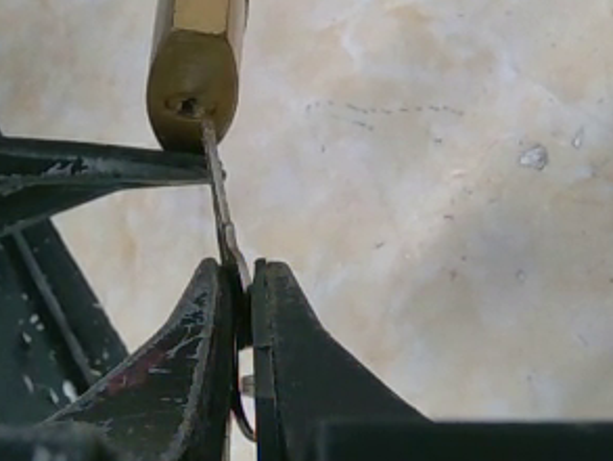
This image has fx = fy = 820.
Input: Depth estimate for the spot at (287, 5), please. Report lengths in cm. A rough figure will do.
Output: ~35 cm.
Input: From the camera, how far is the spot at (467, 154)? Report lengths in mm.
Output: ~280 mm.
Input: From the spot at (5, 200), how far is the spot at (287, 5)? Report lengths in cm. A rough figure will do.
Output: ~20 cm.
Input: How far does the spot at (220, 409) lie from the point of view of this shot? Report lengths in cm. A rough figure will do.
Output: ~9 cm.
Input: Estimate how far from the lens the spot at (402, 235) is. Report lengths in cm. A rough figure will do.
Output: ~29 cm.
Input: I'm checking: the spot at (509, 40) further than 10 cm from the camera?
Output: Yep.
